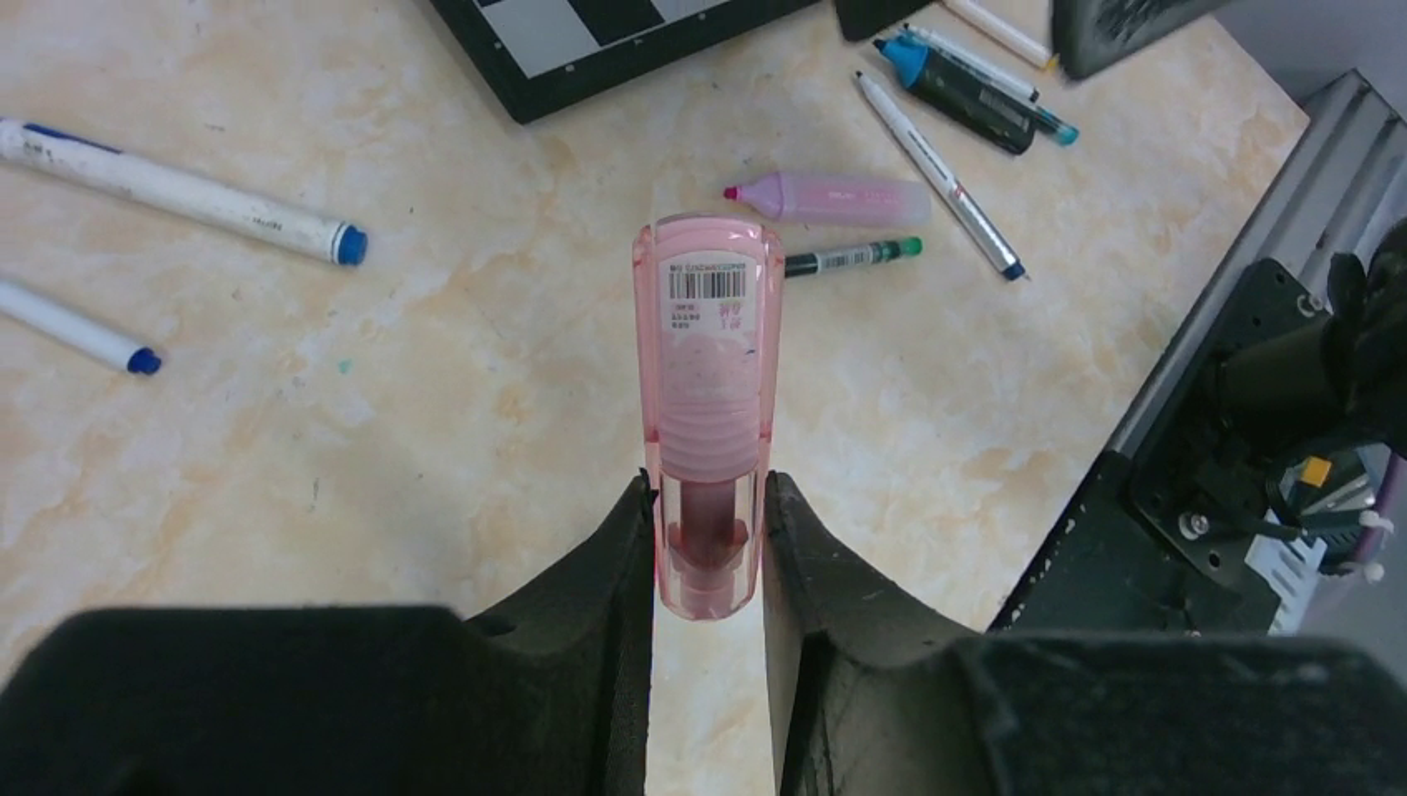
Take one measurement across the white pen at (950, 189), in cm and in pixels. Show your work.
Real size ≈ 13.1 cm
Opposite edges: (860, 73), (1019, 278)
Size in pixels = √((1019 − 860)² + (278 − 73)²) = 259 px
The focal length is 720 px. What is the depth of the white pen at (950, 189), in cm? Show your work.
Distance from the camera = focal length × real size / size in pixels = 720 × 13.1 / 259 = 36.4 cm
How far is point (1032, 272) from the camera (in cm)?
36.9
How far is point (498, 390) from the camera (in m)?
0.273
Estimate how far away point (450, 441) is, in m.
0.264
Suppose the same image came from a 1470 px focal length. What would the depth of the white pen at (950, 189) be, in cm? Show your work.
Distance from the camera = focal length × real size / size in pixels = 1470 × 13.1 / 259 = 74.4 cm
